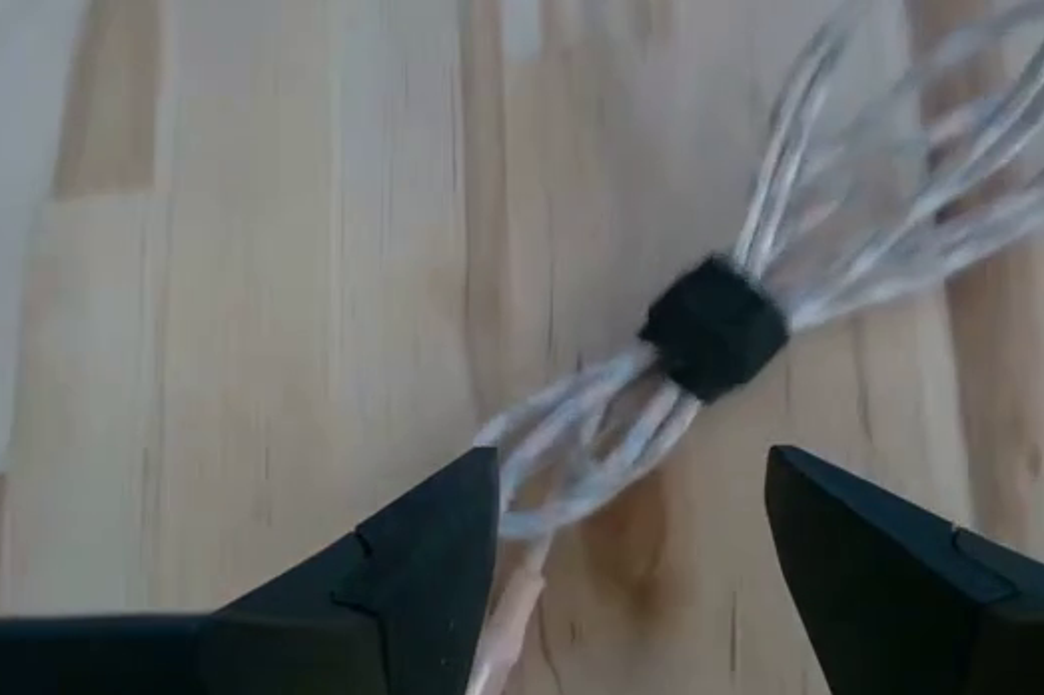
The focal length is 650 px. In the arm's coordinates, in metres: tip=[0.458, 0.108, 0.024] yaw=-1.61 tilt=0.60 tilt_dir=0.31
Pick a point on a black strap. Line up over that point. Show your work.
Black strap: at (713, 324)
Going straight down, the gripper lands at: (653, 471)
Offset right in the picture ≈ 0.012 m
Offset up in the picture ≈ 0.026 m
Picture right, in the arm's axes = (cos(yaw), sin(yaw)) = (cos(-1.61), sin(-1.61)) = (-0.039, -0.999)
Picture up, in the arm's axes = (-sin(yaw), cos(yaw)) = (0.999, -0.039)
Move = offset right × picture right + offset up × picture up = 0.012 × (-0.039, -0.999) + 0.026 × (0.999, -0.039) = (0.026, -0.013) m
Target = tip + move = (0.458, 0.108) + (0.026, -0.013) = (0.484, 0.095) m
Distance to move = √(0.026² + (-0.013)²) = 0.029 m
Lined up before moving (within 0.02 m)? 0.029 ≥ 0.02, so no
